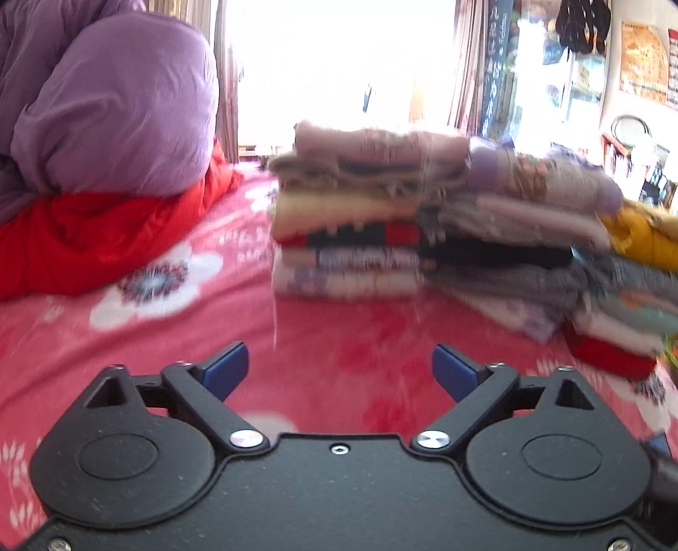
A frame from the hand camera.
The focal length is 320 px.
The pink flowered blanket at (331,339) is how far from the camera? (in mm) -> 370
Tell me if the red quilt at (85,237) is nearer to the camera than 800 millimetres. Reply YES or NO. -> YES.
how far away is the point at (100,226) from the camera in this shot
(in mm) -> 401
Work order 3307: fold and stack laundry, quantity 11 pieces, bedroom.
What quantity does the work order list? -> 11 pieces
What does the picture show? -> A black two-fingered gripper faces a bed with a flowered cover, stacks of folded cloth and bundled bedding, with a bright window behind.
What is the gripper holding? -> Nothing; it's empty.
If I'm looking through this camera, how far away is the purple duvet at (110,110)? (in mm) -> 319
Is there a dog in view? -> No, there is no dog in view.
